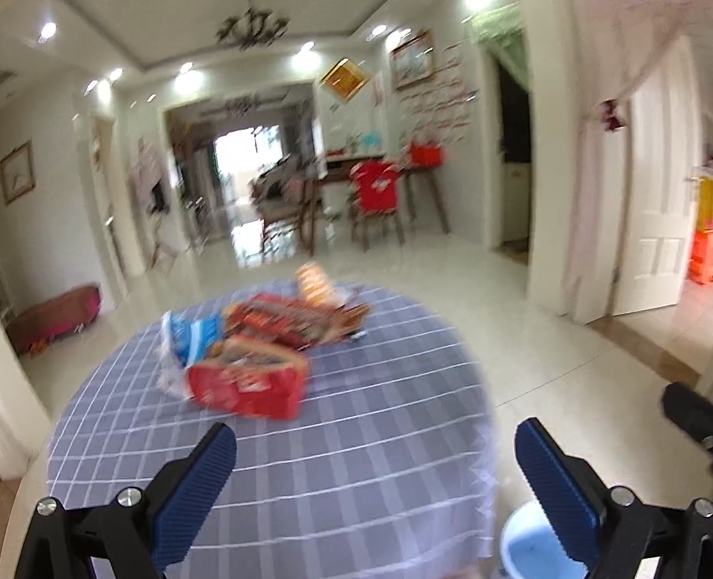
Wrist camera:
Q: How far is the spot at pixel <268, 112> from me, looking through this camera? (Unit: metres)
A: The camera is 4.50 m from the spot at pixel <268, 112>.
Q: am i right that the spot at pixel <226, 140> is further from camera than the spot at pixel <373, 277>
A: Yes
Q: For this photo, is the spot at pixel <468, 97> or the spot at pixel <265, 90> closer to the camera?
A: I'd say the spot at pixel <468, 97>.
Q: Work out how far the spot at pixel <334, 102> is from the camera's viewpoint. (Unit: metres)
A: Around 4.14 m.
Q: Roughly how far is the spot at pixel <268, 112> from the spot at pixel <274, 74> in the actual scene? (Unit: metres)
A: That's roughly 0.81 m.
Q: What is the direct line distance between the spot at pixel <265, 90> and the spot at pixel <373, 277>? (Unit: metres)
A: roughly 3.43 m
Q: If I'm looking through this camera, how far away is the spot at pixel <274, 74>? (Unit: metres)
A: Its depth is about 3.75 m.
